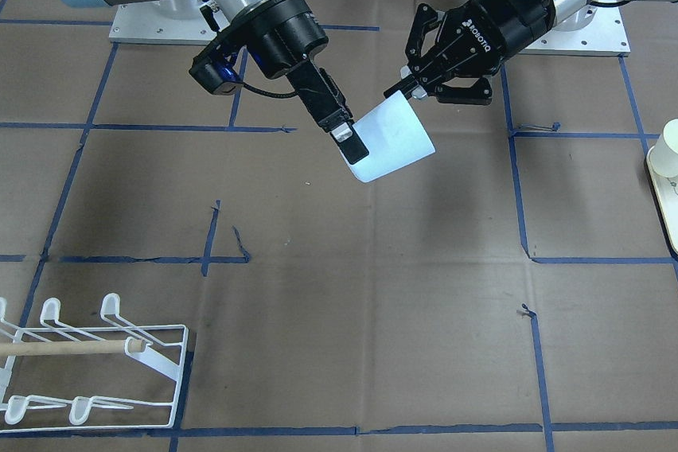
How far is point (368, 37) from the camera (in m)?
1.085
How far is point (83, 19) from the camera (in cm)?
106.7
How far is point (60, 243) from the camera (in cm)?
84.0
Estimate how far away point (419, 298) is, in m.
0.828
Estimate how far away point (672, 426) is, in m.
0.757
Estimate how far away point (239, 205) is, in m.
0.893
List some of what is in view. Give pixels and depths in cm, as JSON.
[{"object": "white wire cup rack", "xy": [118, 374], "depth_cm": 75.2}]
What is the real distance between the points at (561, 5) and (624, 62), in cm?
58.8
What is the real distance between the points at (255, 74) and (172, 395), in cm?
56.1
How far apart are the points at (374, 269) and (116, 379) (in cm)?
37.8
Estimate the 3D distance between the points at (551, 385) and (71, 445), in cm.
63.5
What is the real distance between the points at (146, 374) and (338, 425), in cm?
27.0
